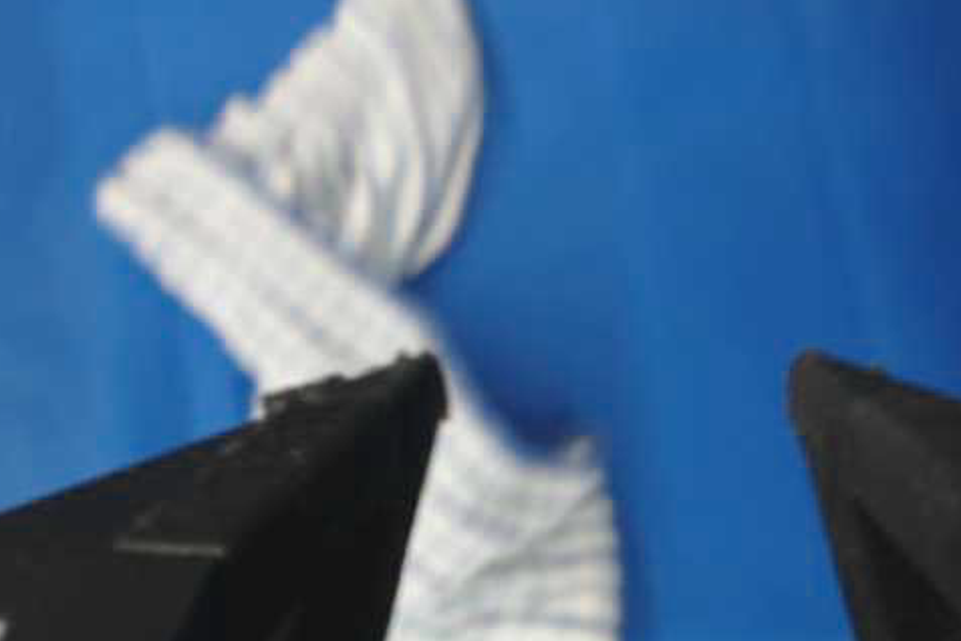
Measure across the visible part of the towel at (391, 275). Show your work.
Actual size ~ 25.6 cm
Opposite edges: (269, 81), (617, 633)
Size in pixels = sqrt((617 - 269)**2 + (633 - 81)**2) = 653 px
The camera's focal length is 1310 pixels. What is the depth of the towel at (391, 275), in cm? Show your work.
Distance = focal length * actual size / size in pixels = 1310 * 25.6 / 653 = 51.4 cm
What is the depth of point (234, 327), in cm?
49.1
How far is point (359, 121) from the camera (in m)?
0.522
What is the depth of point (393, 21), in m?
0.536
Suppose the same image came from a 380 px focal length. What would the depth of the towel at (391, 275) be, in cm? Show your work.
Distance = focal length * actual size / size in pixels = 380 * 25.6 / 653 = 14.9 cm
